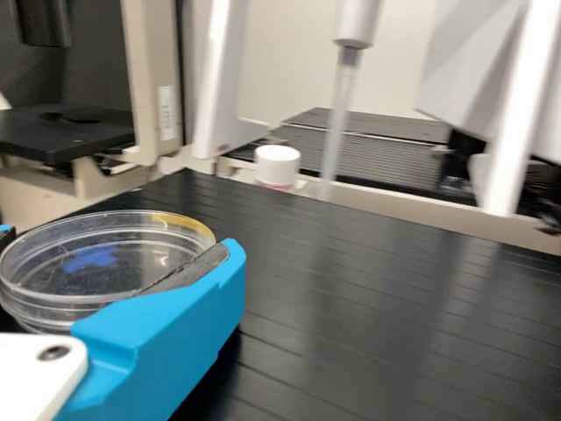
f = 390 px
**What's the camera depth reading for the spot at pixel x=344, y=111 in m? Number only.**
0.364

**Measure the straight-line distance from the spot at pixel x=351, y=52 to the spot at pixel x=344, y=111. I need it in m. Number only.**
0.051

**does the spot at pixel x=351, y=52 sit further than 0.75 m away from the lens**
No

